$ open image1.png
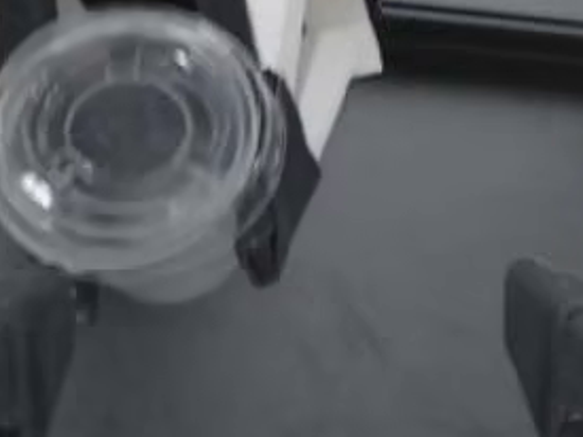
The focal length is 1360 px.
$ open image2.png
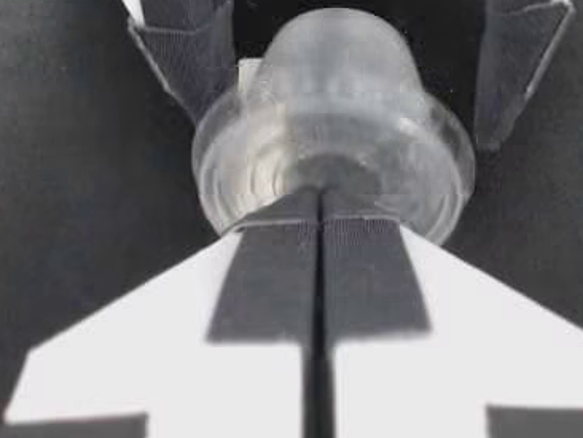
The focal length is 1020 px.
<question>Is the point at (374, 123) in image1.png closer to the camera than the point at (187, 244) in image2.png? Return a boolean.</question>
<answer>False</answer>
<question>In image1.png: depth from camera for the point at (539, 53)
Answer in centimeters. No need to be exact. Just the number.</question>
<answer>60</answer>
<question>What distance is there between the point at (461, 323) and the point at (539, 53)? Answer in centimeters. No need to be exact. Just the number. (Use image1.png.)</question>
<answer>18</answer>
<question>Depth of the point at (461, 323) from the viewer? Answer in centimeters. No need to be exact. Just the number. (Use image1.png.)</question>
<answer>46</answer>
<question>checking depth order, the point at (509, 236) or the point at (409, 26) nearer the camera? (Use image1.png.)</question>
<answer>point at (509, 236)</answer>
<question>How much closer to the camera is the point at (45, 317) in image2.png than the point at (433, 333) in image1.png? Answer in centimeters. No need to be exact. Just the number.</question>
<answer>27</answer>
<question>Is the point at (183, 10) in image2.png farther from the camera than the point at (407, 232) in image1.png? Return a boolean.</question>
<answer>False</answer>
